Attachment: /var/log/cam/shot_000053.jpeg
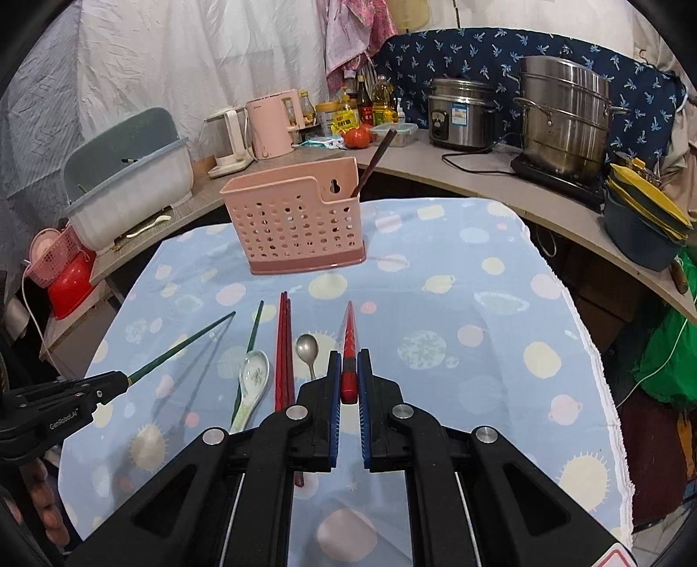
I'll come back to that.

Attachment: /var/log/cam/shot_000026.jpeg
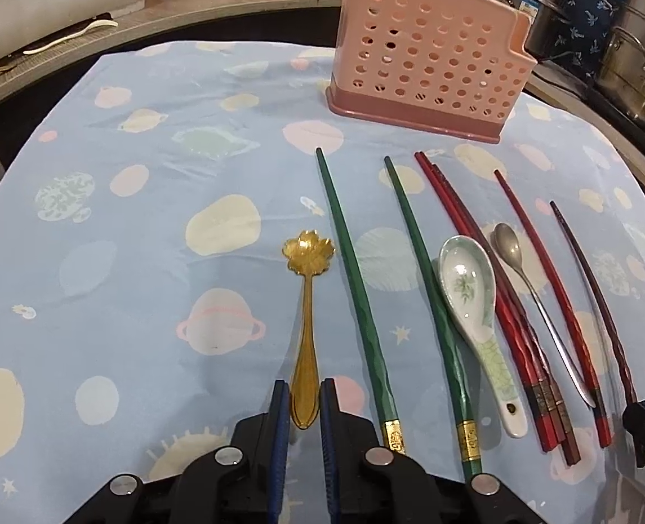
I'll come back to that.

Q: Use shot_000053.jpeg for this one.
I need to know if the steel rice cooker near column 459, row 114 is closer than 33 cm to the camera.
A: no
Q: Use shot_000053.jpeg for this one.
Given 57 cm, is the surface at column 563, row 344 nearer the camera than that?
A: yes
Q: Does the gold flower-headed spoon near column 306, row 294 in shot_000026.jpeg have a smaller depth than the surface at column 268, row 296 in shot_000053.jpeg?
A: yes
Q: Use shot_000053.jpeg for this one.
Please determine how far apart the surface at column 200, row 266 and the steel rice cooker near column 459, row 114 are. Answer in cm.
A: 84.8 cm
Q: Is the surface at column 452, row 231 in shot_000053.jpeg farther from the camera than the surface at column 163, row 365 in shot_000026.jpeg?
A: yes
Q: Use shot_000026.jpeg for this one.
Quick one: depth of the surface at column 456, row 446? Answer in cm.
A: 13.9 cm
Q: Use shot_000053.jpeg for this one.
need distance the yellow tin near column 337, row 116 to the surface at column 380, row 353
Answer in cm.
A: 96.9 cm
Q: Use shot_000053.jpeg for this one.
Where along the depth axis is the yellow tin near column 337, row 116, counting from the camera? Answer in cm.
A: 89.0 cm
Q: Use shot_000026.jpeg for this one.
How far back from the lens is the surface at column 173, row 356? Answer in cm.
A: 14.7 cm
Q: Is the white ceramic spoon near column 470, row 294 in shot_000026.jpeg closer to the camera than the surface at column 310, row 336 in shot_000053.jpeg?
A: yes
